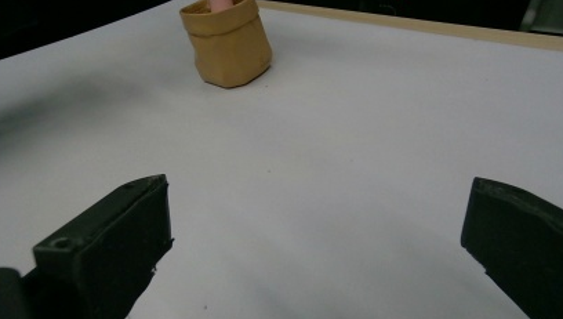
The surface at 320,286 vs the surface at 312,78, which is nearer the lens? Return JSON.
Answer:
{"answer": "surface at 320,286"}
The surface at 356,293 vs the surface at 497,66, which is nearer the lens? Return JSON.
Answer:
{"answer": "surface at 356,293"}
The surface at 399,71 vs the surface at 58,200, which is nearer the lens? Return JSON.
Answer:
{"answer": "surface at 58,200"}
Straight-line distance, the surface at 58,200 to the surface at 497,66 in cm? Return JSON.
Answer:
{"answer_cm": 39.3}
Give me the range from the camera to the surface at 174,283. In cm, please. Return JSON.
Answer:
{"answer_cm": 16.5}
